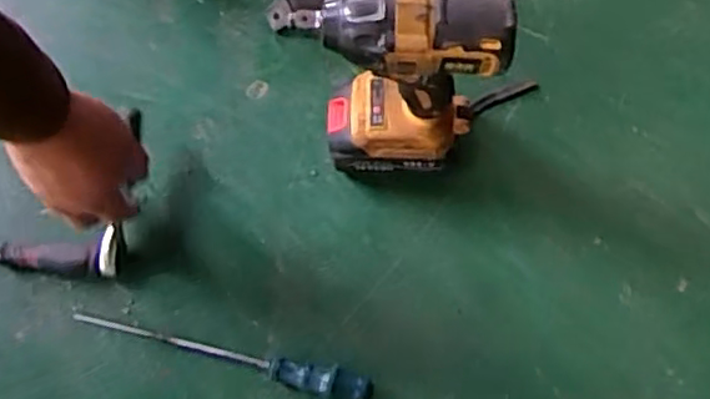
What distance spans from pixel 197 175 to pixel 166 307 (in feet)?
0.403

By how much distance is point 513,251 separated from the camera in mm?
686

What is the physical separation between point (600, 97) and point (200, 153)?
39.0cm

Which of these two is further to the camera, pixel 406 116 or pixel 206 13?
pixel 206 13

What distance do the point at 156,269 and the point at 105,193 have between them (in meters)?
0.133

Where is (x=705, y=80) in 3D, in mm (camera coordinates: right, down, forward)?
(347, -118, 736)

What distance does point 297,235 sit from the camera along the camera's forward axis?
692 millimetres

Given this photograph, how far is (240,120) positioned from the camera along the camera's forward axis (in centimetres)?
72.2

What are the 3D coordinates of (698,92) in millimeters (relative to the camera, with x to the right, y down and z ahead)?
(338, -105, 733)

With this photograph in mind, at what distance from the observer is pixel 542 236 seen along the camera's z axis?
691 mm

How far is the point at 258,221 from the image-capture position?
2.283ft

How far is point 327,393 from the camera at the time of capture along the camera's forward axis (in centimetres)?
62.8

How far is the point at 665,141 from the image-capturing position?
71.9 cm

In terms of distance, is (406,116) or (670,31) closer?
(406,116)

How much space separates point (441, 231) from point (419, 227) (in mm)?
20

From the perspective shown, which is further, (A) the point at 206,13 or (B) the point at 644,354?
(A) the point at 206,13

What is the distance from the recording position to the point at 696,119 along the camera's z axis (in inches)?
28.53

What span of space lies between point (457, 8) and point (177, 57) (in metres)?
0.347

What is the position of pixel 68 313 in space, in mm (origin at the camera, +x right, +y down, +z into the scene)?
(-247, 98, 665)

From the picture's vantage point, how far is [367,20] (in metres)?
0.482

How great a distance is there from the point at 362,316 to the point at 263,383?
0.102 metres
